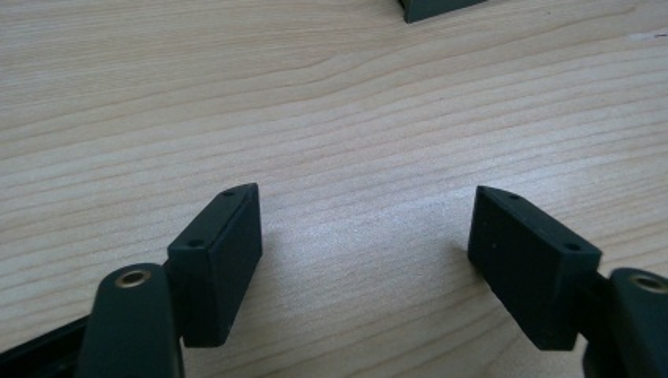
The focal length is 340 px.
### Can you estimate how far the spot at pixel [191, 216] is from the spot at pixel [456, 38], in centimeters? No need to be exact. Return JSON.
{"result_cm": 14}

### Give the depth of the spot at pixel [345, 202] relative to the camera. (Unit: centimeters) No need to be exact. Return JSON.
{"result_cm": 12}

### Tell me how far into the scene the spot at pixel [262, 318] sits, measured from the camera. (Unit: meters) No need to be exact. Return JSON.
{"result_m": 0.10}

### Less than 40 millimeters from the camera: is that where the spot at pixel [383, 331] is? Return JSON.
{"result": false}

